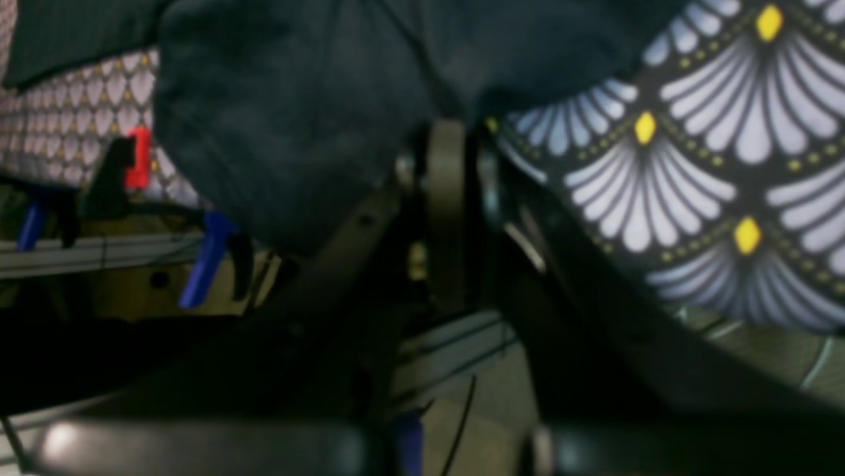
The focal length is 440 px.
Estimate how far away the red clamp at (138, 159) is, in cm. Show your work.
True span ≈ 3.4 cm
Endpoints: (136, 189), (142, 127)
Span in the image = √((142 - 136)² + (189 - 127)²) = 62 px
Distance from the camera = focal length · true span / span in the image = 440 · 3.4 / 62 = 24.1 cm
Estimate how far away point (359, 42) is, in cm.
13.5
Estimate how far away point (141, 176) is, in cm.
24.5
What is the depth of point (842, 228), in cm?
7.5
